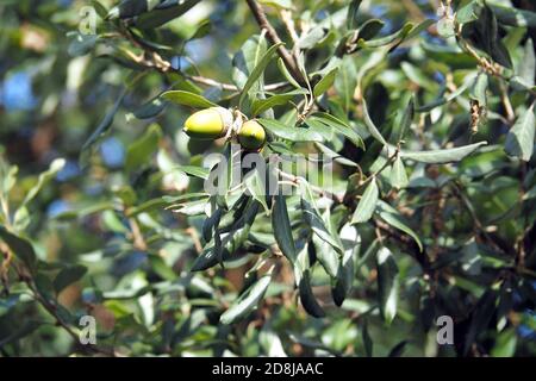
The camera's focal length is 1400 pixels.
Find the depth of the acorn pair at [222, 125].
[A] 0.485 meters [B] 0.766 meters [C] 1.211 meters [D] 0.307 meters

B

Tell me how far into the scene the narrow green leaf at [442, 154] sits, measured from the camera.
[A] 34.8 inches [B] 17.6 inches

A

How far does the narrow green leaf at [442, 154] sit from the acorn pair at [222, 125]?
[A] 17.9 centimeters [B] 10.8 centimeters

A

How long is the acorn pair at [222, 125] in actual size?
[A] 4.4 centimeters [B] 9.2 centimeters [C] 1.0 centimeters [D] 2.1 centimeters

A

